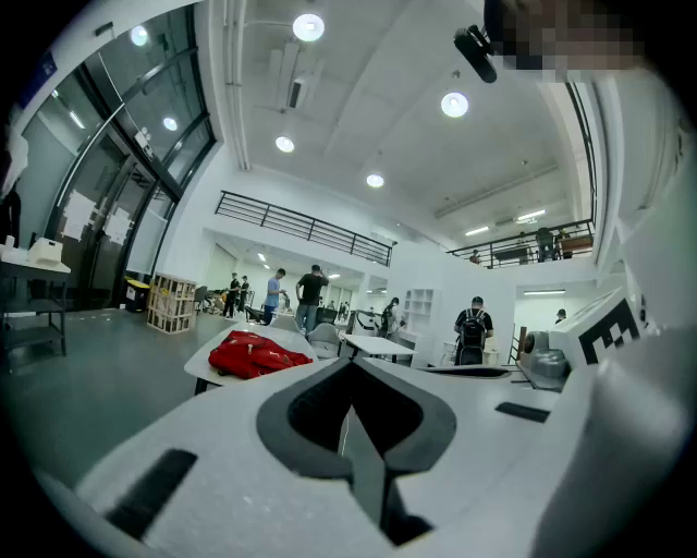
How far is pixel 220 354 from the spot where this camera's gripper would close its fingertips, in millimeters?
715

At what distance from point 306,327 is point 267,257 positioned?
337.9 cm

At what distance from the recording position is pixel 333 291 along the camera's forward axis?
575.6 centimetres

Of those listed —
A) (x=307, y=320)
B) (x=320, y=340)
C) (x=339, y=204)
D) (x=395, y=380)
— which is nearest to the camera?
(x=395, y=380)

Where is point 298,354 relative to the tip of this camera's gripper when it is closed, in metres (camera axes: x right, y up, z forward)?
(-0.295, -0.385, 0.765)

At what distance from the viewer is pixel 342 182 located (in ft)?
16.048

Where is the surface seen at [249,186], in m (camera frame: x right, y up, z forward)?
(-2.947, 2.737, 4.104)

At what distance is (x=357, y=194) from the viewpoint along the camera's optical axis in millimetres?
5198

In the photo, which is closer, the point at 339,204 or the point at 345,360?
the point at 345,360

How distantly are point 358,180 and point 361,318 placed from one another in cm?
422.9

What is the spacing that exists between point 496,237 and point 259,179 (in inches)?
306.95

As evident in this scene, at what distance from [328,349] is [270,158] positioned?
5268mm

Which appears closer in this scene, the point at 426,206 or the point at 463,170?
the point at 463,170

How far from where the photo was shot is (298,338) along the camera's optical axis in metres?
1.397

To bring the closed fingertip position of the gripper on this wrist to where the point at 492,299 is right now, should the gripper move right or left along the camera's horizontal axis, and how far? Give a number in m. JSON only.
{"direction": "right", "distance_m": 2.679}

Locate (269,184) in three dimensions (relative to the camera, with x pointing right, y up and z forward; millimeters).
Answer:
(-2427, 2877, 4357)

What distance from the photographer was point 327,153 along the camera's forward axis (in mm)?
3873

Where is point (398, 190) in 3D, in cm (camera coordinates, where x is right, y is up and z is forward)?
(161.9, 291.9, 493.0)

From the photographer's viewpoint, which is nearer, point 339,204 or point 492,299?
point 492,299

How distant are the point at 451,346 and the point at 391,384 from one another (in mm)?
3470

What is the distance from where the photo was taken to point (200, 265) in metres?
3.688

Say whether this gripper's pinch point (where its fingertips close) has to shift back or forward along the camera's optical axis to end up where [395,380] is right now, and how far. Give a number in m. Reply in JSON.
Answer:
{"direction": "back", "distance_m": 0.037}

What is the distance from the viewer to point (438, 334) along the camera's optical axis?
317.3 cm

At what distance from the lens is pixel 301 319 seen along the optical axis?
3.014 metres

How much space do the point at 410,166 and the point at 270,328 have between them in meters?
5.042

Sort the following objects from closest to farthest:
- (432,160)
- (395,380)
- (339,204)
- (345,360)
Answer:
(395,380)
(345,360)
(432,160)
(339,204)

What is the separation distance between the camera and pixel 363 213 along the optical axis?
5543 millimetres
